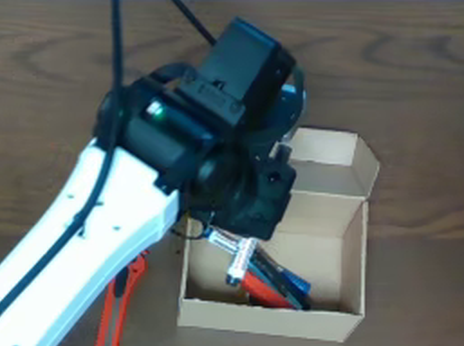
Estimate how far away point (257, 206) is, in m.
0.664
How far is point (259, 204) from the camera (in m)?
0.664
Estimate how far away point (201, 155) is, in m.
0.495
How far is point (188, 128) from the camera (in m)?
0.502
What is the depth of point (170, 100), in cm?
51.0
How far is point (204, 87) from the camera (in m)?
0.558
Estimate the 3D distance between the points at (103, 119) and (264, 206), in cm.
20.2
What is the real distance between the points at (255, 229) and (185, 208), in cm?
14.3
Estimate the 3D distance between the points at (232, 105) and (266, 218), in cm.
13.1
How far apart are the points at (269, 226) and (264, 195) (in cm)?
2.6
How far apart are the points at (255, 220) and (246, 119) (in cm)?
10.7
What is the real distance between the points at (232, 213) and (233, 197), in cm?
2.9
